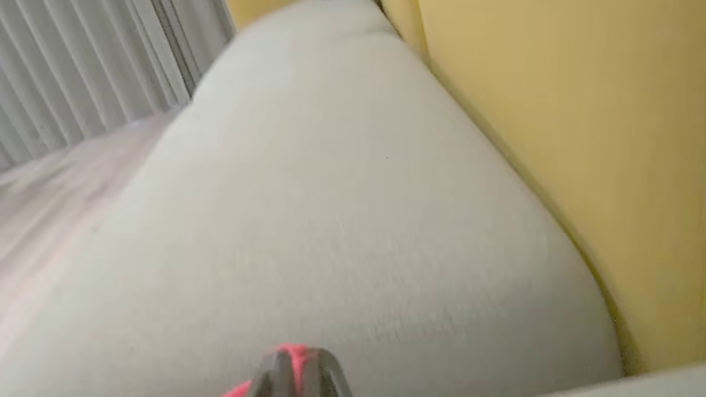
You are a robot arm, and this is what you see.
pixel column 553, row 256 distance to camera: 44 cm.
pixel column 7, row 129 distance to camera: 358 cm.
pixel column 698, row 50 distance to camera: 32 cm.
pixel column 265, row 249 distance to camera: 52 cm.
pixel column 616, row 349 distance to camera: 43 cm.
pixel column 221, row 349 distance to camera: 43 cm.
